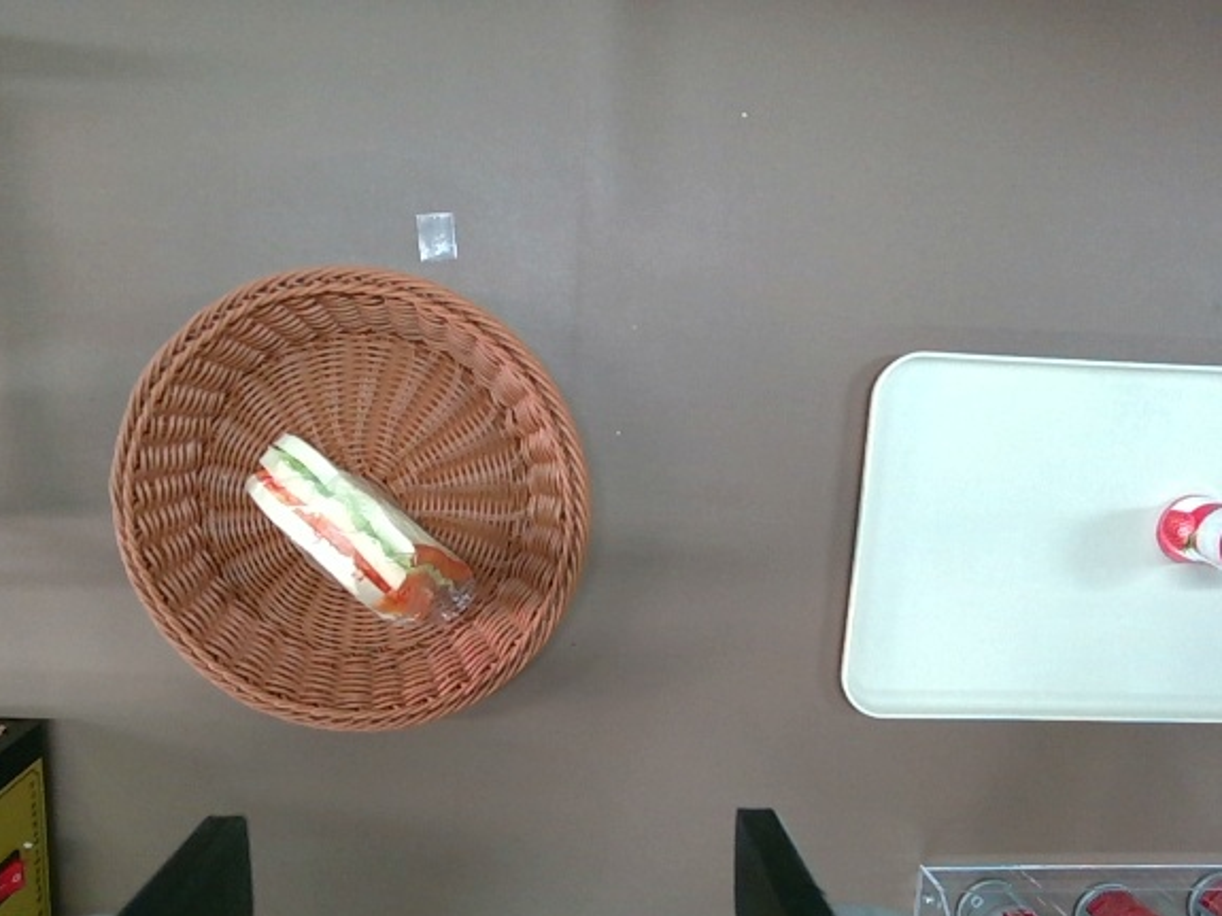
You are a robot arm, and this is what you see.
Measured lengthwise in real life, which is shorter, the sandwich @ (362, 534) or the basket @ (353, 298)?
The sandwich.
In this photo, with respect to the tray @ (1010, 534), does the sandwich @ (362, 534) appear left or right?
Left.
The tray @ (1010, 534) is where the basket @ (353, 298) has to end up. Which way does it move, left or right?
Right.
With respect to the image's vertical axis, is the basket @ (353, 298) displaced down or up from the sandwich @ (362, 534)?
Up.
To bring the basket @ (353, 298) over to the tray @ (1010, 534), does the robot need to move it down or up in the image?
Down.
